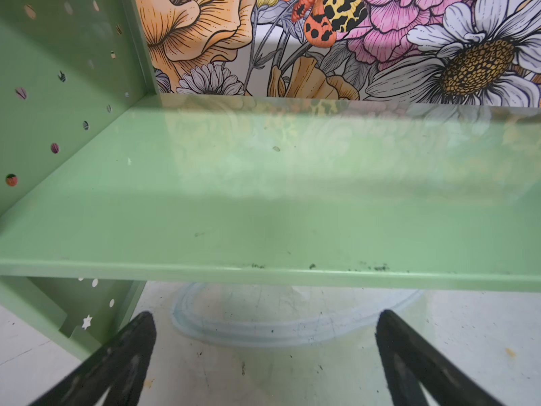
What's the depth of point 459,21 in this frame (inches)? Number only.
13.3
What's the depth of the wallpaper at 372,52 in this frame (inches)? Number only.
14.3
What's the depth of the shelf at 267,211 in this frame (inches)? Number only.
4.6
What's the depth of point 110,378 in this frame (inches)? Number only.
2.8
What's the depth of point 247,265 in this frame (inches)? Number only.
3.7
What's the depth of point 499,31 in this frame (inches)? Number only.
13.6
